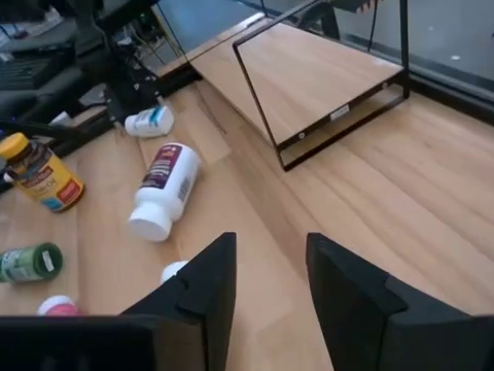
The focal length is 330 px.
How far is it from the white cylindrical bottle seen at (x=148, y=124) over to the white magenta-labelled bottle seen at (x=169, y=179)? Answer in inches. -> 8.9
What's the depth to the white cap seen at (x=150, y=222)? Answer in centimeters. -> 39.7
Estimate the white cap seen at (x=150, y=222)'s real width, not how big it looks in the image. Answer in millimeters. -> 49
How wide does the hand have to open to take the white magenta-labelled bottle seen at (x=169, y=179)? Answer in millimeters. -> 58
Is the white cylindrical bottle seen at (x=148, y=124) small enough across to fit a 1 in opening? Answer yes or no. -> No.
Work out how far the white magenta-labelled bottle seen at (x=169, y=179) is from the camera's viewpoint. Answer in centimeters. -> 42.6
